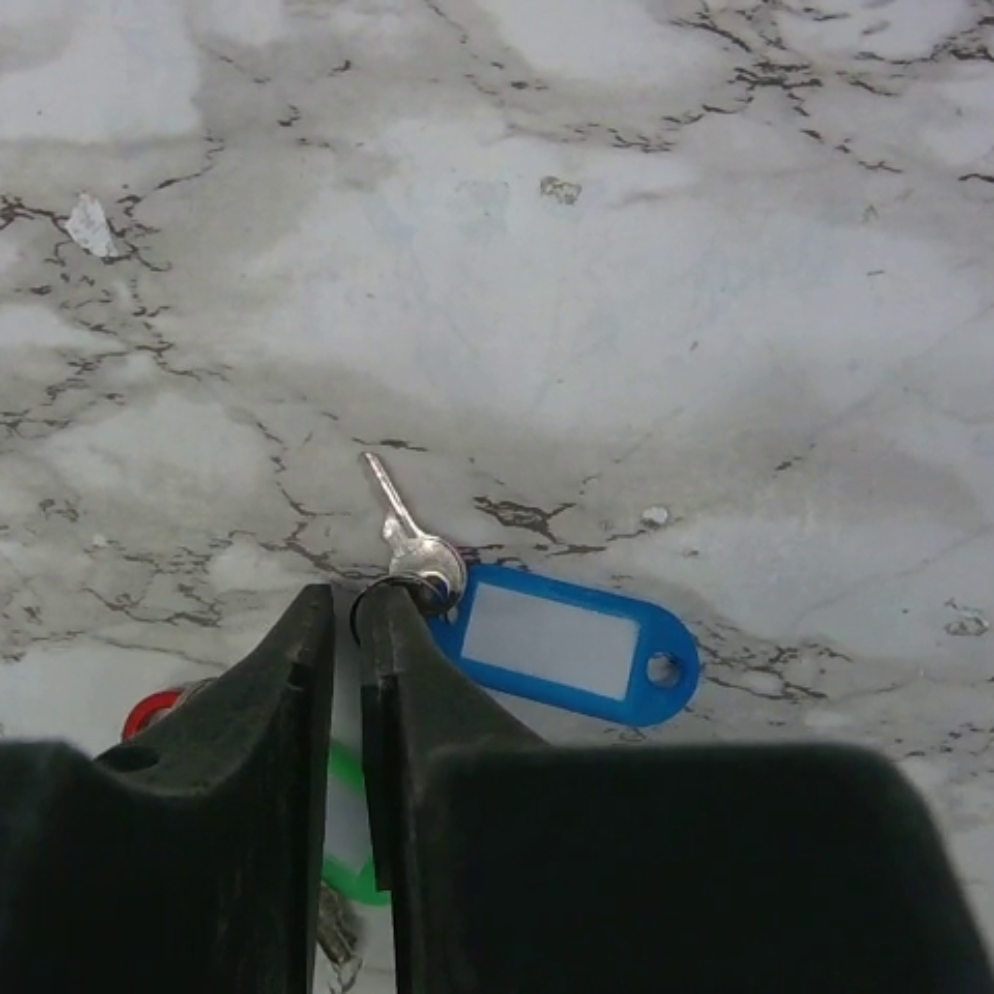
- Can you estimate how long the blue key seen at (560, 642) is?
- 4.7 cm
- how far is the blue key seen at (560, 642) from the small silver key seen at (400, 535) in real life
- 3.5 cm
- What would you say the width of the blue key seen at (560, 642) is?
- 2.3 cm
